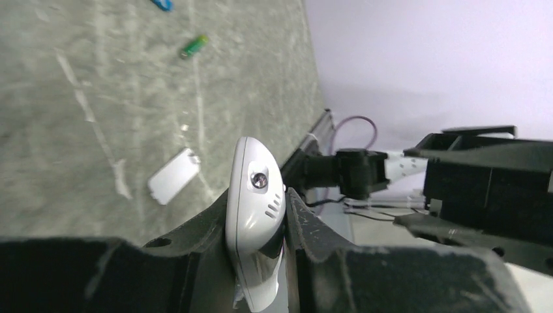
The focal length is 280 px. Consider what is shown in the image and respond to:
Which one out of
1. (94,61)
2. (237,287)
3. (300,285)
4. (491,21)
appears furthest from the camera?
(491,21)

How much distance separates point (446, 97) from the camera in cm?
65.7

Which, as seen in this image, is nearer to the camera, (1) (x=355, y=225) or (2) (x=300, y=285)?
(2) (x=300, y=285)

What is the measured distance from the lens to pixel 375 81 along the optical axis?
2.304ft

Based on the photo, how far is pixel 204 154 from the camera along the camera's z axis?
0.30m

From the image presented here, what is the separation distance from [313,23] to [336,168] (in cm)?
40.1

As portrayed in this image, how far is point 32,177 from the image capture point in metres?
0.17

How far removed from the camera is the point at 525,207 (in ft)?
0.72

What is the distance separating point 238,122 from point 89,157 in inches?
7.74

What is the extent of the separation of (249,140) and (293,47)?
1.698 ft

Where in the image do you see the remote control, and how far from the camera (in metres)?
(255, 216), 0.095 metres

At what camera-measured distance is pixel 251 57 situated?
16.16 inches

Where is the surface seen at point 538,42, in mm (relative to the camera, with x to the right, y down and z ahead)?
(523, -231, 555)

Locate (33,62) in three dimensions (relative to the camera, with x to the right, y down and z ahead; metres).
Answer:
(-0.147, -0.058, 0.169)

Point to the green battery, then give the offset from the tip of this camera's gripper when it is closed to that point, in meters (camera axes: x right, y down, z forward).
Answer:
[194, 45], offset (-0.078, -0.133, 0.138)

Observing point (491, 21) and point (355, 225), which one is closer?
point (491, 21)

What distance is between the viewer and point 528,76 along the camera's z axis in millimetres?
588

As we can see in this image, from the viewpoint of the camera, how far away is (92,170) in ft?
0.64

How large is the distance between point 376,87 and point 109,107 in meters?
0.64
